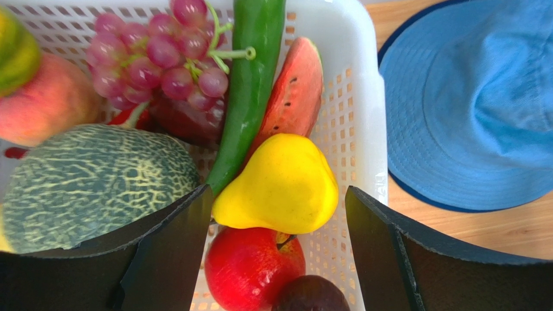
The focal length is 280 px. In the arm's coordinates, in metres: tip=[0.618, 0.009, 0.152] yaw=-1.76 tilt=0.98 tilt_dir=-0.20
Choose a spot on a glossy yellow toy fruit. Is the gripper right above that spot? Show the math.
Glossy yellow toy fruit: pixel (279, 198)
Going straight down, the gripper lands at: (278, 193)
Gap right in the image ≈ 0.000 m
Gap up in the image ≈ -0.002 m
Image right, in the arm's axes = (cos(yaw), sin(yaw)) = (cos(-1.76), sin(-1.76)) = (-0.188, -0.982)
Image up, in the arm's axes = (-sin(yaw), cos(yaw)) = (0.982, -0.188)
Move = gap right * image right + gap up * image up = 0.000 * (-0.188, -0.982) + (-0.002) * (0.982, -0.188) = (-0.002, 0.000) m
New position = tip + move = (0.618, 0.009) + (-0.002, 0.000) = (0.616, 0.009) m
Length of the move = sqrt((-0.002)^2 + 0.000^2) = 0.002 m
Lined up (within 0.02 m)? 0.002 < 0.02, so yes
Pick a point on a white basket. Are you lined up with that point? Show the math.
White basket: pixel (333, 22)
Going straight down, the gripper lands at: (278, 193)
Gap right in the image ≈ 0.036 m
Gap up in the image ≈ 0.116 m
Image right, in the arm's axes = (cos(yaw), sin(yaw)) = (cos(-1.76), sin(-1.76)) = (-0.188, -0.982)
Image up, in the arm's axes = (-sin(yaw), cos(yaw)) = (0.982, -0.188)
Move = gap right * image right + gap up * image up = 0.036 * (-0.188, -0.982) + 0.116 * (0.982, -0.188) = (0.107, -0.057) m
New position = tip + move = (0.618, 0.009) + (0.107, -0.057) = (0.725, -0.048) m
Length of the move = sqrt(0.107^2 + (-0.057)^2) = 0.121 m
Lined up (within 0.02 m)? 0.121 >= 0.02, so no
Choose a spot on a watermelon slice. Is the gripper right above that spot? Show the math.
Watermelon slice: pixel (294, 100)
Going straight down, the gripper lands at: (278, 193)
Gap right in the image ≈ 0.011 m
Gap up in the image ≈ 0.064 m
Image right, in the arm's axes = (cos(yaw), sin(yaw)) = (cos(-1.76), sin(-1.76)) = (-0.188, -0.982)
Image up, in the arm's axes = (-sin(yaw), cos(yaw)) = (0.982, -0.188)
Move = gap right * image right + gap up * image up = 0.011 * (-0.188, -0.982) + 0.064 * (0.982, -0.188) = (0.061, -0.023) m
New position = tip + move = (0.618, 0.009) + (0.061, -0.023) = (0.679, -0.014) m
Length of the move = sqrt(0.061^2 + (-0.023)^2) = 0.065 m
Lined up (within 0.02 m)? 0.065 >= 0.02, so no
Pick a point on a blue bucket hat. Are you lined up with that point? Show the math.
Blue bucket hat: pixel (465, 58)
Going straight down, the gripper lands at: (278, 193)
Gap right in the image ≈ 0.135 m
Gap up in the image ≈ 0.098 m
Image right, in the arm's axes = (cos(yaw), sin(yaw)) = (cos(-1.76), sin(-1.76)) = (-0.188, -0.982)
Image up, in the arm's axes = (-sin(yaw), cos(yaw)) = (0.982, -0.188)
Move = gap right * image right + gap up * image up = 0.135 * (-0.188, -0.982) + 0.098 * (0.982, -0.188) = (0.071, -0.151) m
New position = tip + move = (0.618, 0.009) + (0.071, -0.151) = (0.689, -0.142) m
Length of the move = sqrt(0.071^2 + (-0.151)^2) = 0.167 m
Lined up (within 0.02 m)? 0.167 >= 0.02, so no
